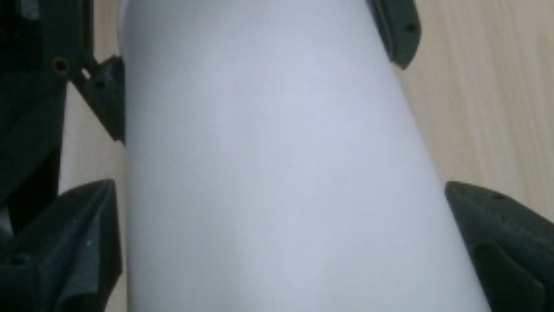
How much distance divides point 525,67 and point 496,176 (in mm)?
65

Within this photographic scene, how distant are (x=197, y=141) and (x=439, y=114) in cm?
17.2

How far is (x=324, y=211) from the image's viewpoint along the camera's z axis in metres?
0.061

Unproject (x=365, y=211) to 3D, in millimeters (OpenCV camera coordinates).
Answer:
(13, 8, 63)

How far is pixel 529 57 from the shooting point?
0.234 metres

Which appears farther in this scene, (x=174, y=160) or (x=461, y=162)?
(x=461, y=162)

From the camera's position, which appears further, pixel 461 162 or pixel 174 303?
pixel 461 162

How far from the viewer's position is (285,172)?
63 millimetres

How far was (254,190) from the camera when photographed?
0.062 meters

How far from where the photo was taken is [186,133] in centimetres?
7.5

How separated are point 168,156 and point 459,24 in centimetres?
20.4

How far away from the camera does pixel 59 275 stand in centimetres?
6.4

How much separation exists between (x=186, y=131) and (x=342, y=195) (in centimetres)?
3.0

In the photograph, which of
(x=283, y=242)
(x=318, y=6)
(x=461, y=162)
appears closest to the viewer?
(x=283, y=242)

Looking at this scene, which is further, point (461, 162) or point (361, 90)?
point (461, 162)

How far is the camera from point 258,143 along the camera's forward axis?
0.065m

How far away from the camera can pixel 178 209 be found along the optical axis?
0.211 feet

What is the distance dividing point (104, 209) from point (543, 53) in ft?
0.787

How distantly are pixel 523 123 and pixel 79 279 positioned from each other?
0.715 ft

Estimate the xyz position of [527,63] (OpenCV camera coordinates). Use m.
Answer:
(0.128, -0.047, 0.232)

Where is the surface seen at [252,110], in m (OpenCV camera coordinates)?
(-0.004, -0.007, 0.068)

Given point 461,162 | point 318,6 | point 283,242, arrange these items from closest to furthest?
point 283,242 < point 318,6 < point 461,162

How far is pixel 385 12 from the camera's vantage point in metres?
0.112
